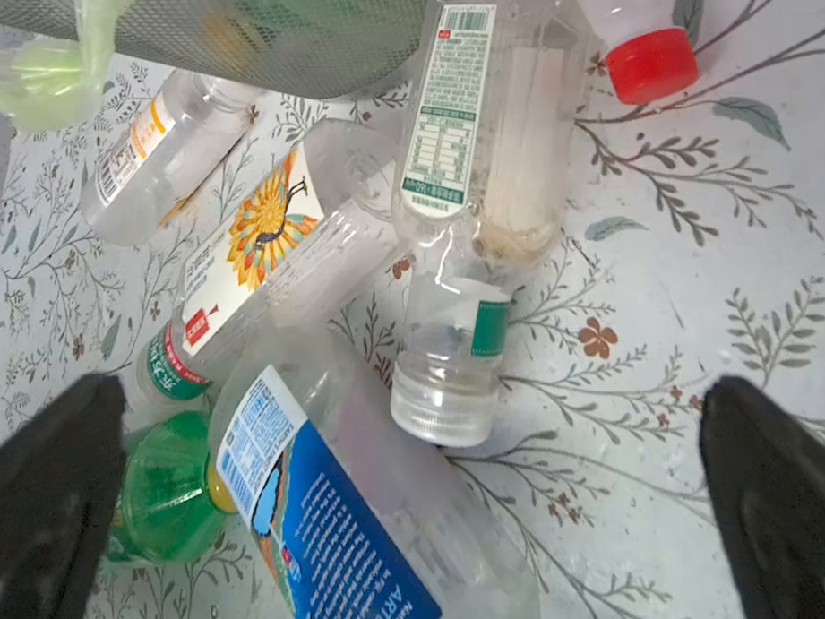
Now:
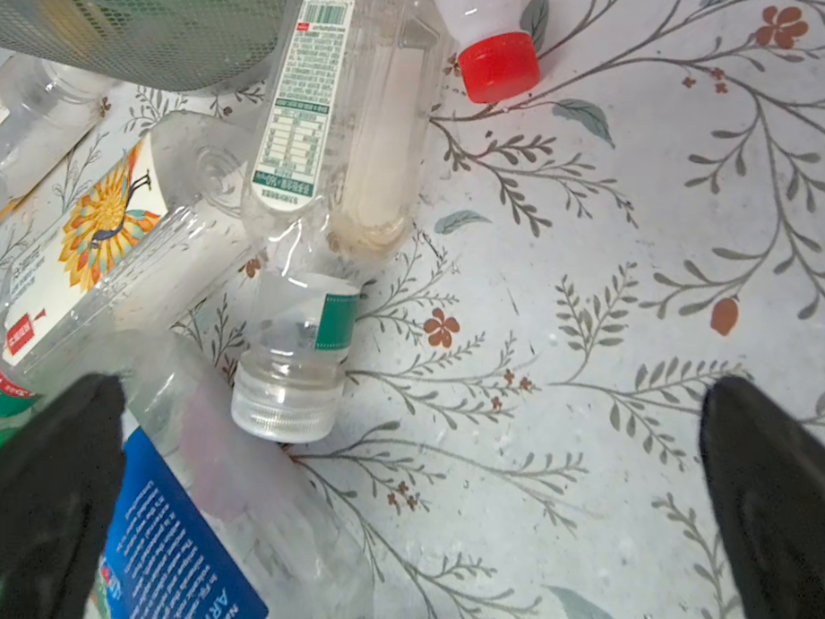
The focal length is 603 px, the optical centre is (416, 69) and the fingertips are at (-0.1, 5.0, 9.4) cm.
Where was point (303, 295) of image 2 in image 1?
[453, 299]
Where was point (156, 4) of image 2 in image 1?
[303, 20]
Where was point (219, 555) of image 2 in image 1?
[389, 551]
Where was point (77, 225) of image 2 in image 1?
[241, 227]
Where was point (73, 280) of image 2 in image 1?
[240, 279]
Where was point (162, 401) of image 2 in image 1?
[320, 396]
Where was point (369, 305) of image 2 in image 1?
[519, 310]
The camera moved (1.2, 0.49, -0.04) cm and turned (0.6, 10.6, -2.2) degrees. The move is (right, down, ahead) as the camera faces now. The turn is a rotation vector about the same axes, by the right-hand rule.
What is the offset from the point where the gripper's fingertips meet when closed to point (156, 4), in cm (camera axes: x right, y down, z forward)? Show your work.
Match in image 1: (303, 20)
Lens distortion: small
With the camera's turn undone = (303, 20) rotated by (-0.6, -10.6, 2.2) degrees = (184, 17)
Parallax in x = 184 - 156 = 28 px
Pixels from centre = 184 - 416 = -232 px
Depth = (focal length · move right - pixels from centre · move ahead) / parallax = (603 · 1.2 - (-232) · (-0.04)) / 28 = (723.6 - 9.28) / 28 = 714.32 / 28 = 25.5 cm
Right of the camera ≈ -11.0 cm
Down from the camera ≈ -2.5 cm
From the fingertips = (right, down, depth) - fingertips = (-11.0, -2.5, 25.5) - (-0.1, 5.0, 9.4) = (-10.9, -7.5, 16.1) cm
Would the fingertips close on that exact spot? no
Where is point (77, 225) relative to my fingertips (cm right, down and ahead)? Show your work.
Match in image 1: (241, 227)
Lens distortion: small
With the camera's turn undone = (241, 227) rotated by (-0.6, -10.6, 2.2) degrees = (104, 237)
Parallax in x = 104 - 77 = 27 px
Pixels from centre = 104 - 416 = -312 px
Depth = (focal length · move right - pixels from centre · move ahead) / parallax = (603 · 1.2 - (-312) · (-0.04)) / 27 = (723.6 - 12.48) / 27 = 711.12 / 27 = 26.3 cm
Right of the camera ≈ -14.8 cm
Down from the camera ≈ 6.4 cm
From the fingertips = (right, down, depth) - fingertips = (-14.8, 6.4, 26.3) - (-0.1, 5.0, 9.4) = (-14.7, 1.4, 16.9) cm
Would the fingertips close on that exact spot? no
